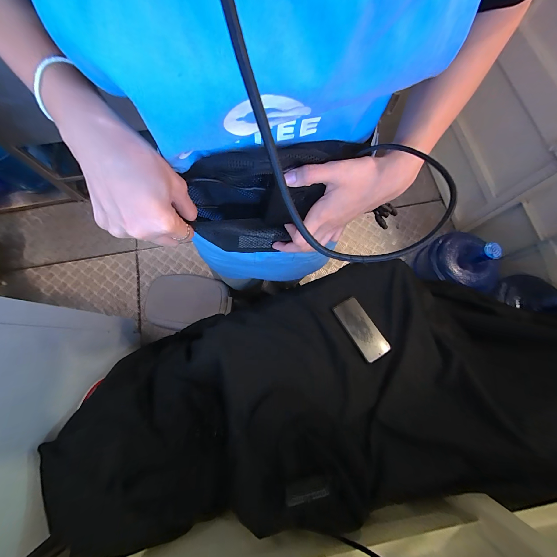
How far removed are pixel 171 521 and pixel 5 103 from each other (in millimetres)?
1526

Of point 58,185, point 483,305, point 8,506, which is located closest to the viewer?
point 8,506

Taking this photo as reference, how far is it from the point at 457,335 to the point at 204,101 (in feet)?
2.821

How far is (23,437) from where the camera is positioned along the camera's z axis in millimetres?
537

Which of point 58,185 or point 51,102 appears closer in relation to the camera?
point 51,102

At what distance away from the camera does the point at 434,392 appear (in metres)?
0.551

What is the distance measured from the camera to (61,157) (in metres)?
1.222

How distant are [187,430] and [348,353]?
0.457 meters

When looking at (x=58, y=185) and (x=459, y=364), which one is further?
(x=58, y=185)

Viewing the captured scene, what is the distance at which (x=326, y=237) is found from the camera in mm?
333

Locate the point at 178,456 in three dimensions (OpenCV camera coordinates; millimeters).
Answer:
(-249, 444, 606)

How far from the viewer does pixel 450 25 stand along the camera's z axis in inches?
5.77

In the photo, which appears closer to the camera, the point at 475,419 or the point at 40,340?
the point at 475,419

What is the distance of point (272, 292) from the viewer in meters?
1.146

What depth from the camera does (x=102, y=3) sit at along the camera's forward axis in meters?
0.120

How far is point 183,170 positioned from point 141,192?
0.079 m

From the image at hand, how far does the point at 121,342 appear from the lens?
36.04 inches

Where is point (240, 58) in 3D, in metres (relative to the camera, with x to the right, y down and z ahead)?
(-0.014, -0.083, 0.092)

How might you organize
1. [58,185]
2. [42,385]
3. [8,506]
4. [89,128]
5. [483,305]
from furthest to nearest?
[58,185], [483,305], [42,385], [8,506], [89,128]

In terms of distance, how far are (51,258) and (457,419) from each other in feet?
5.950

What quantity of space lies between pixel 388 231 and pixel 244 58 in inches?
52.70

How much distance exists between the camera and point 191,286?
88.3 cm

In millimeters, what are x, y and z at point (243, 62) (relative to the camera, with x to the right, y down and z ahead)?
(-13, -82, 93)
